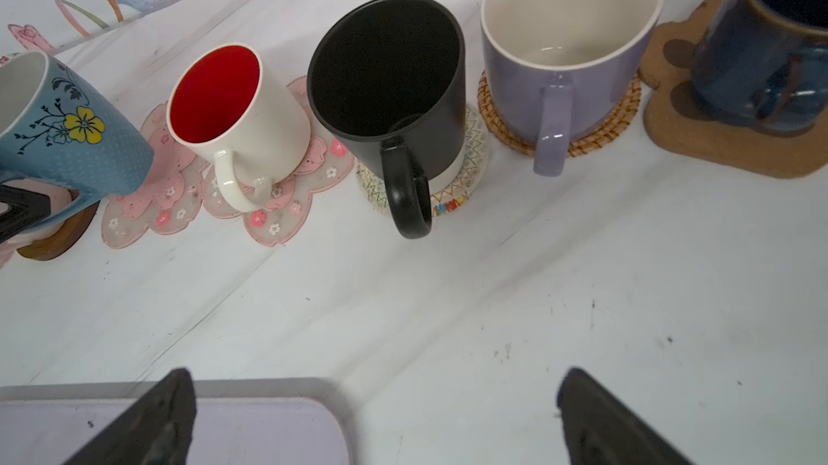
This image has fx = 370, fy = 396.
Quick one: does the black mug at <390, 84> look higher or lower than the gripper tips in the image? Higher.
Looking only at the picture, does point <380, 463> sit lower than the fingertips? Yep.
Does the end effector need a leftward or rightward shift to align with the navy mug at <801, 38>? Right.
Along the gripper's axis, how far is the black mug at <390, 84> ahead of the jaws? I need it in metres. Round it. 0.20 metres.
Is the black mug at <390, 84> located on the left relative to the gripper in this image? Nope.
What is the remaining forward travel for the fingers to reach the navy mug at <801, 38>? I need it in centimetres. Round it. 10 centimetres.
